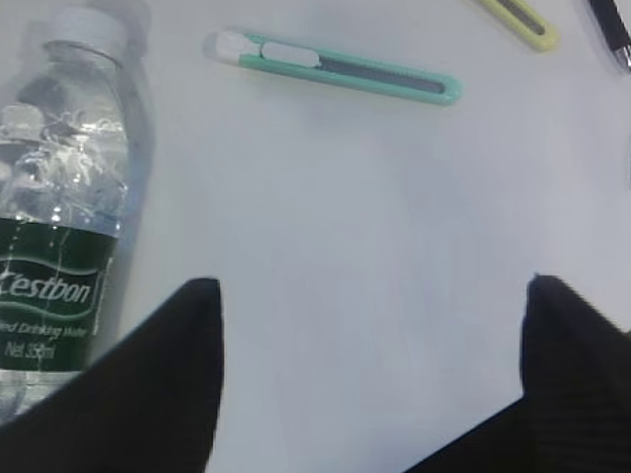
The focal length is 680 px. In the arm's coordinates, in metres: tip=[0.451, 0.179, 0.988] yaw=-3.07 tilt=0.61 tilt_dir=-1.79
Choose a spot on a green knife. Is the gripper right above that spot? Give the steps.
Green knife: at (335, 66)
Going straight down, the gripper lands at: (280, 303)
Error right in the image ≈ 0.022 m
Error up in the image ≈ 0.118 m
Image right, in the arm's axes = (cos(yaw), sin(yaw)) = (cos(-3.07), sin(-3.07)) = (-0.997, -0.072)
Image up, in the arm's axes = (-sin(yaw), cos(yaw)) = (0.072, -0.997)
Move = error right × image right + error up × image up = 0.022 × (-0.997, -0.072) + 0.118 × (0.072, -0.997) = (-0.013, -0.119) m
Target = tip + move = (0.451, 0.179) + (-0.013, -0.119) = (0.438, 0.060) m
Distance to move = √((-0.013)² + (-0.119)²) = 0.120 m
Lined up (within 0.02 m)? 0.120 ≥ 0.02, so no
